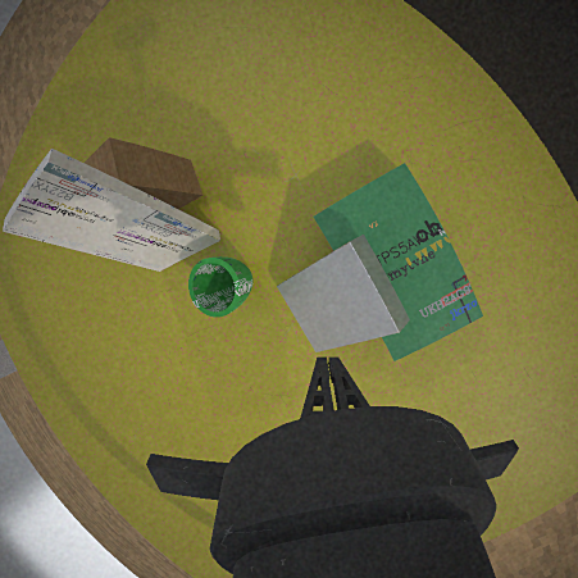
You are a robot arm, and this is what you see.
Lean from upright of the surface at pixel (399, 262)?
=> 90 degrees.
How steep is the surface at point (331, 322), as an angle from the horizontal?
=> 33 degrees.
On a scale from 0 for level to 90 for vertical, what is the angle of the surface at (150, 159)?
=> 90 degrees.
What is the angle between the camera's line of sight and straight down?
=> 20 degrees.
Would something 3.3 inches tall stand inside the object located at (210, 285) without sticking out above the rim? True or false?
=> False.
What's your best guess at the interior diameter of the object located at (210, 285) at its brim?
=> 1.6 inches.
